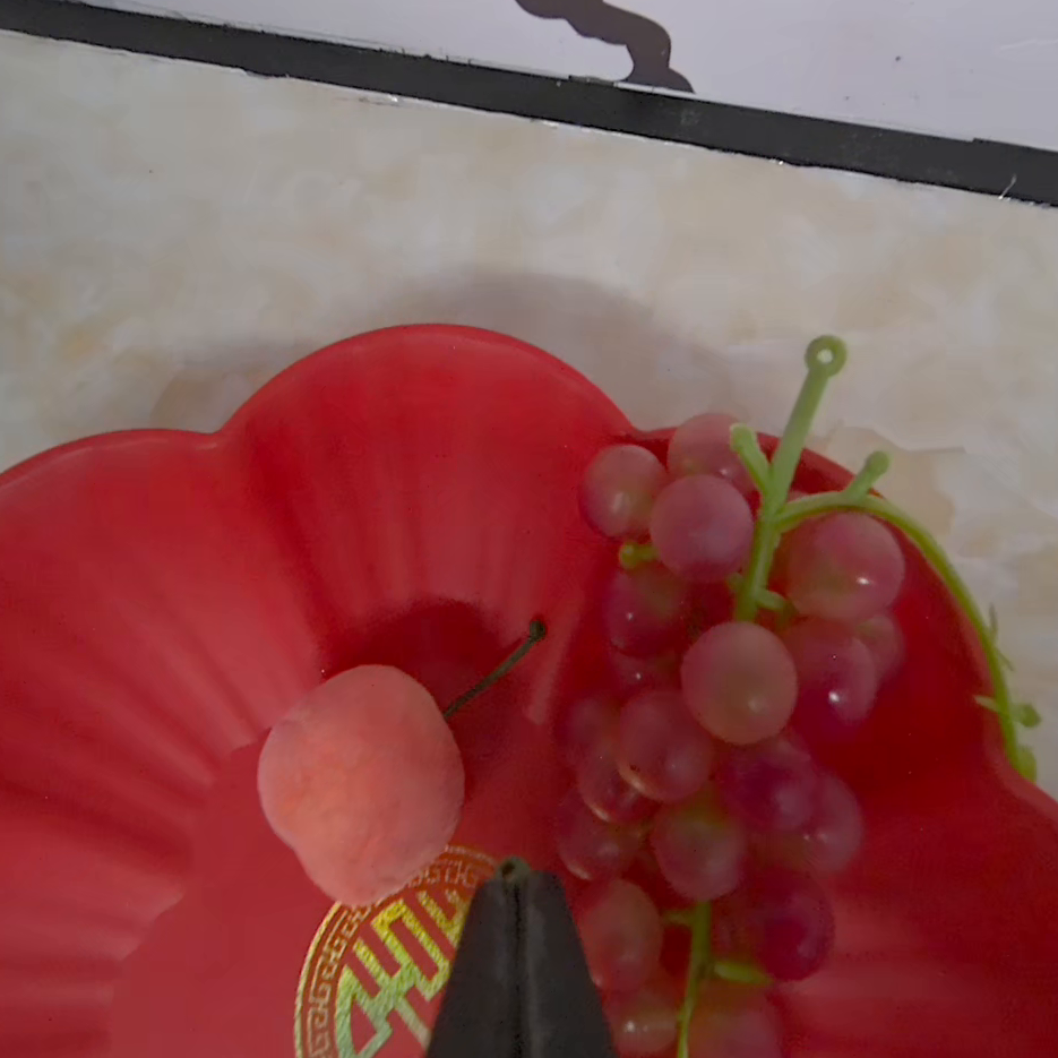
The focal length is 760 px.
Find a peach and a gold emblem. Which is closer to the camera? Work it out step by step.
Peach: pixel (362, 768), depth ~ 14.4 cm
Gold emblem: pixel (378, 957), depth ~ 16.7 cm
Comparison: 14.4 < 16.7
Closer: peach
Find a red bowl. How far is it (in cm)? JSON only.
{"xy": [8, 972], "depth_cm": 15.4}
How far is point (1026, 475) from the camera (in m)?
0.21
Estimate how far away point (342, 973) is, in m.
0.17
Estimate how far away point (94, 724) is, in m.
0.16
